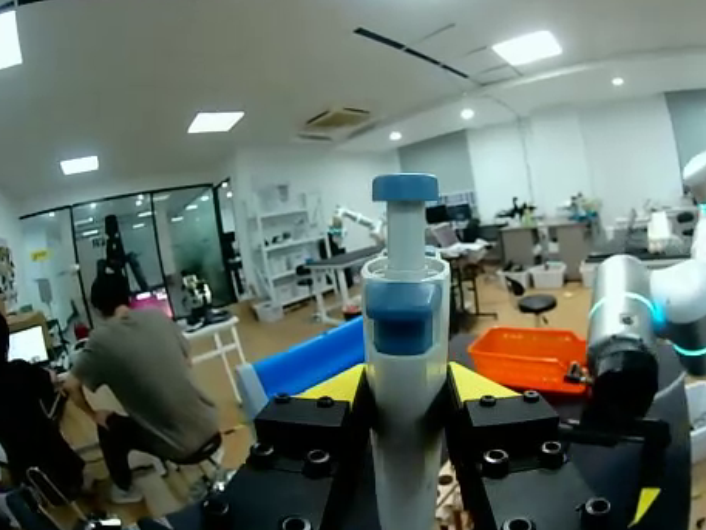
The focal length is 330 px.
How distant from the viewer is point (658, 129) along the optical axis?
114.89 inches

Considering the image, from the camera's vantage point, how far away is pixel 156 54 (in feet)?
5.689

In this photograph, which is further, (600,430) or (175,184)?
(175,184)

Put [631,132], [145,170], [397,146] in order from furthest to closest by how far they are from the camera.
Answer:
[397,146] → [145,170] → [631,132]

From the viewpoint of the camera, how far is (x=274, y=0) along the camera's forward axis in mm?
1523

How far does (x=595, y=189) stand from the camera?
3.885m

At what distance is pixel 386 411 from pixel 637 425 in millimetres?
312

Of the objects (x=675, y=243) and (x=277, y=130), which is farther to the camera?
(x=277, y=130)

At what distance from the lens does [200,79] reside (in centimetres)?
233.0

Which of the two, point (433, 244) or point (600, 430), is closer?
point (600, 430)

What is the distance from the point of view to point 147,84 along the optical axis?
2.087 m

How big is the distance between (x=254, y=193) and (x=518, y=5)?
4.177m

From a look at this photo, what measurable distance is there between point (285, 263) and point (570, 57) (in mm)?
4745

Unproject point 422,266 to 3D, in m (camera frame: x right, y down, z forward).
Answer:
(0.018, 0.000, 0.083)

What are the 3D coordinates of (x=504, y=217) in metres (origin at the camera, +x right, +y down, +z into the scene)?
(2.160, -0.679, 4.322)

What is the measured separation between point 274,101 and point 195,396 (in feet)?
10.111

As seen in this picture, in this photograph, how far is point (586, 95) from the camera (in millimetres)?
3325

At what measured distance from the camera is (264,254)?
15.138 feet

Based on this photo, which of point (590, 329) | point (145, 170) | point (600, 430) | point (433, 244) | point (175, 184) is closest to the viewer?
point (600, 430)

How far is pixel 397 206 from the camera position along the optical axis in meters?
0.083

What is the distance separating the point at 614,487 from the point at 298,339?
11.319 feet

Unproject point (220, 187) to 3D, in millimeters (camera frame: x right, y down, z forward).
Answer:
(-2552, -1401, 5745)

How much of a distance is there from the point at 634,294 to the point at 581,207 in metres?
3.893
